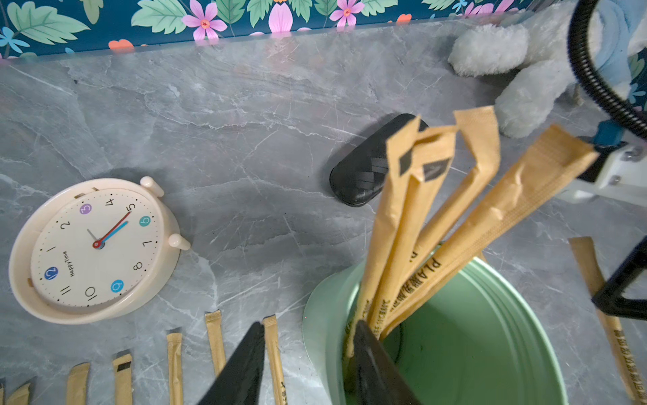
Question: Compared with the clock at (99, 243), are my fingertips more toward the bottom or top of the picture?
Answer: bottom

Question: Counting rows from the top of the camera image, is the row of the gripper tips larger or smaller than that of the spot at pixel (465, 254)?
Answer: larger

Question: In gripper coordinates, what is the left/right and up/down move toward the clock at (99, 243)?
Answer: left by 19.7cm and down by 3.8cm

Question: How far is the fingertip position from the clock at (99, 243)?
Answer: 22.8cm

